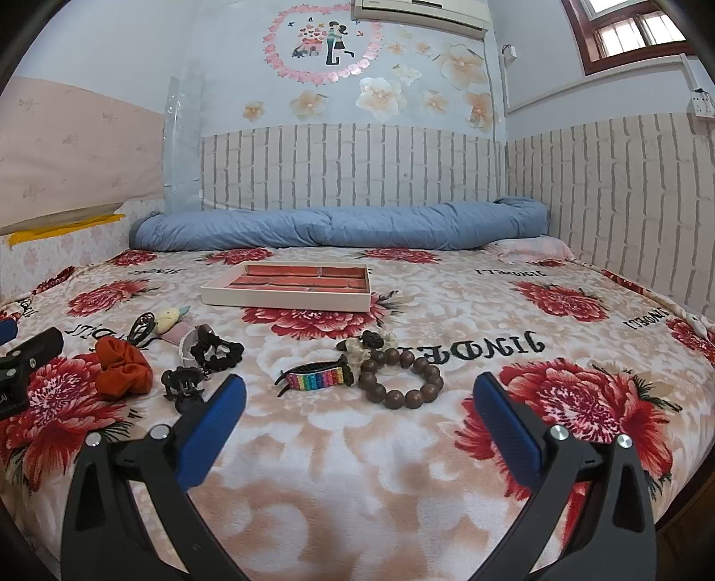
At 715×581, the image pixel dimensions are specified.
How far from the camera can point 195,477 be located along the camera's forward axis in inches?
2.29

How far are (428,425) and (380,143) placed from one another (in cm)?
147.2

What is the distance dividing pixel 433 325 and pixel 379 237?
0.69 meters

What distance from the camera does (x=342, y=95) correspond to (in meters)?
1.24

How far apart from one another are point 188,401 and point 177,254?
1.04m

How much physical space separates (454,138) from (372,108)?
49.7 centimetres

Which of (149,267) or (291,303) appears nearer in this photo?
(291,303)

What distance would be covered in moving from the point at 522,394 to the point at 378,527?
202 millimetres

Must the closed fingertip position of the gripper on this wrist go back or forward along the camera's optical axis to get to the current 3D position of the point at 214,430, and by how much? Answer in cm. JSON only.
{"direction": "back", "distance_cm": 5.2}

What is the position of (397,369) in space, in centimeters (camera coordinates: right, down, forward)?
(4.6, 9.1, 31.8)

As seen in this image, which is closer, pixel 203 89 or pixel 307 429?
pixel 307 429

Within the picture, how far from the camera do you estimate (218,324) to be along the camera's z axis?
0.42m

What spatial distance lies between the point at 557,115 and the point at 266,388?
1.53m

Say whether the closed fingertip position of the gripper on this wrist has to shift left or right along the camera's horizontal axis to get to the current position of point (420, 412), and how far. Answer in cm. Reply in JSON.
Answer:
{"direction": "right", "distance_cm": 5.8}

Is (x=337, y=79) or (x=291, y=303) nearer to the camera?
(x=291, y=303)

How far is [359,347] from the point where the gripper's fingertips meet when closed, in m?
0.21

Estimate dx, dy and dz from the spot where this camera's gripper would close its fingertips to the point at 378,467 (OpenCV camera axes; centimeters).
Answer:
(1.4, 9.3, 4.5)

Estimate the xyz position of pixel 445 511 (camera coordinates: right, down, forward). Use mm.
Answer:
(58, 146, 134)

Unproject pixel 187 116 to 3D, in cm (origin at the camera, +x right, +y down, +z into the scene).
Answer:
(-103.5, -107.2, 117.2)

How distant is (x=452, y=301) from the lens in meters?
0.53

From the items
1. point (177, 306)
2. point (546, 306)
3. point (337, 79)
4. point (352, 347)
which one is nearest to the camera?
point (352, 347)

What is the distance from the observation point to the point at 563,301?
540 mm

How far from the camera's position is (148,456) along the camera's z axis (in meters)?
0.05

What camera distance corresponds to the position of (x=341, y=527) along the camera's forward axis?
0.407ft

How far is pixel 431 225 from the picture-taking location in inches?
42.35

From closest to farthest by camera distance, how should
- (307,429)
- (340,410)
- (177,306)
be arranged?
(307,429) < (340,410) < (177,306)

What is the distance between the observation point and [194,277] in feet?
2.16
